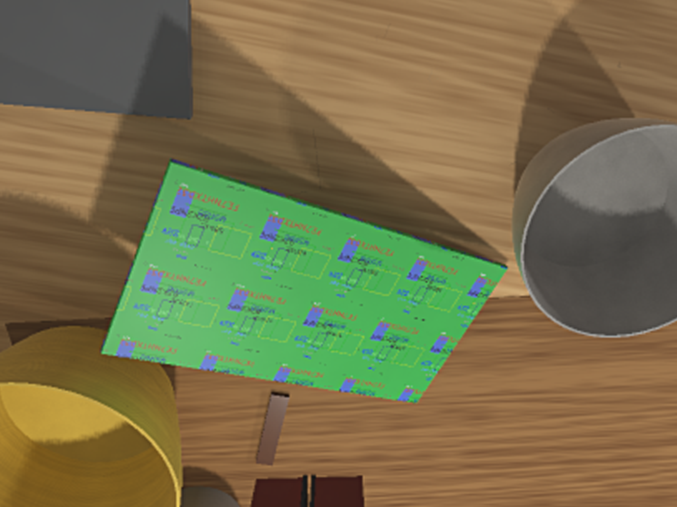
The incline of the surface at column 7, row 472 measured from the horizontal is 75°.
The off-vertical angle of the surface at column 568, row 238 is 90°.
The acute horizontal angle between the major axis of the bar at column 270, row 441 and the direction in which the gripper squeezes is 75°.
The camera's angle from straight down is 26°.
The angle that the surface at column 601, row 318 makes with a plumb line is 8°.
